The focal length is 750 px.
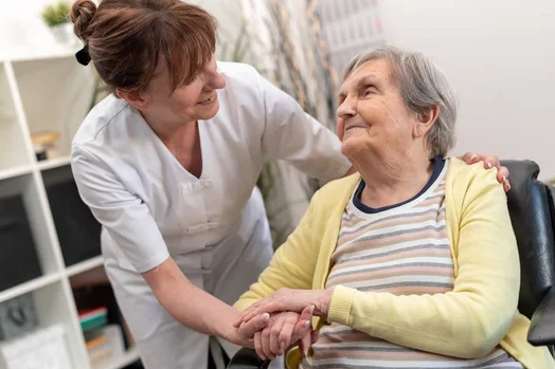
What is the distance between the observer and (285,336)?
1530mm

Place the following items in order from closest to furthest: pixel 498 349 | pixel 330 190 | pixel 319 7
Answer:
pixel 498 349 → pixel 330 190 → pixel 319 7

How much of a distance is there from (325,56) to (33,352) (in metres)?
1.65

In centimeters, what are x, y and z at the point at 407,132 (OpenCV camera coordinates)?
(29, -12, 168)

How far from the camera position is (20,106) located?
2.88 m

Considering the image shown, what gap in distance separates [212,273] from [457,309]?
0.96m

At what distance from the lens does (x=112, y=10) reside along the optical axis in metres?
1.66

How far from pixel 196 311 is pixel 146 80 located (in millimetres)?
562

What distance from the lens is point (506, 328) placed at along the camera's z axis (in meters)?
1.49

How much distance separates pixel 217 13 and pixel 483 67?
126cm

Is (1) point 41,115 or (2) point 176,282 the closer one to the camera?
(2) point 176,282

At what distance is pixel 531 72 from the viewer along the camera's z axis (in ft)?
8.56

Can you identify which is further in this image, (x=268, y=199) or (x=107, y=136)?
(x=268, y=199)

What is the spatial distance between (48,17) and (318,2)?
112 centimetres

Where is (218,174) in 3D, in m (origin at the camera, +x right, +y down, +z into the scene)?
(-0.16, -0.03, 2.00)

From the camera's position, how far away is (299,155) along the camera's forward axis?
81.4 inches

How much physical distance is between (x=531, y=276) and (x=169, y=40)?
0.95 m

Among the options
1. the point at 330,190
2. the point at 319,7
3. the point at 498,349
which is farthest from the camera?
the point at 319,7

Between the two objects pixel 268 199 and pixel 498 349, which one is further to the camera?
pixel 268 199

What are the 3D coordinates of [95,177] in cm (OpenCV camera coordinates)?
(-45, -2, 186)

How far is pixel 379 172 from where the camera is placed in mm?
1692

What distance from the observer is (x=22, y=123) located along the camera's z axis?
2882 millimetres

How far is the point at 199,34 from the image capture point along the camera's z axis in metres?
1.68
